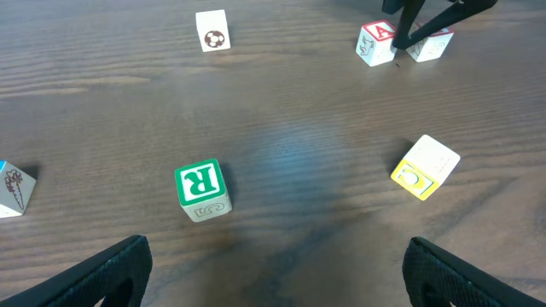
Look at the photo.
- The spot at pixel x=166, y=266: more than 0.34 m from the lens or not?
(A) Yes
(B) No
- (B)
- How far off is the spot at pixel x=421, y=120 from whoever took this picture?
(A) 0.541 m
(B) 0.053 m
(C) 0.250 m
(D) 0.115 m
- (C)
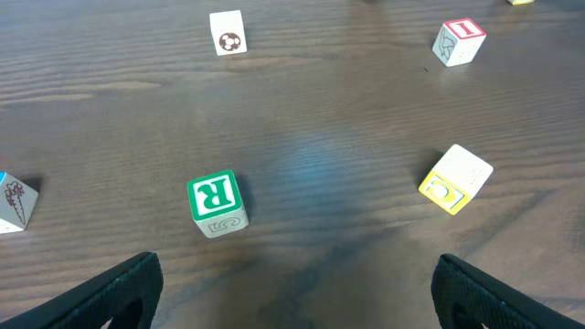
- The spot at pixel x=174, y=189: more than 0.15 m from the lens or not?
(A) Yes
(B) No
- (A)
- How far off is the spot at pixel x=417, y=30 from whoever took this picture?
(A) 0.326 m
(B) 0.916 m
(C) 0.546 m
(D) 0.194 m
- (A)
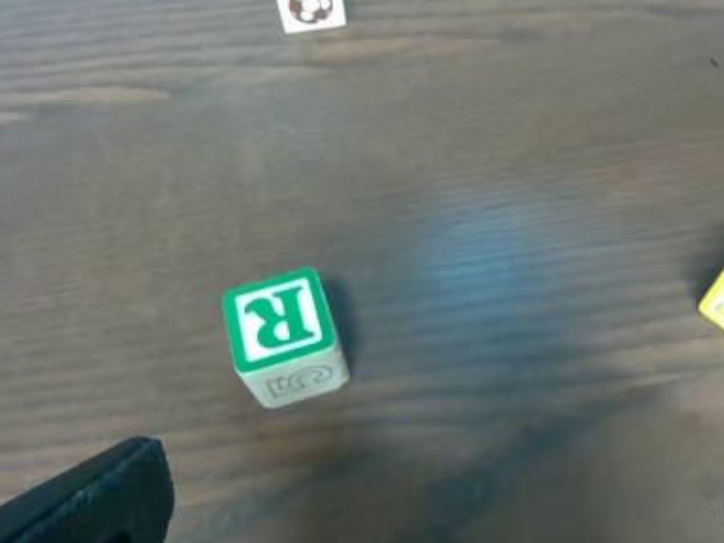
- The spot at pixel x=533, y=76: more than 0.4 m from the lens or not?
(A) No
(B) Yes
- (A)
- How far off is the spot at pixel x=444, y=342 from whoever took this picture?
(A) 0.211 m
(B) 0.432 m
- (A)
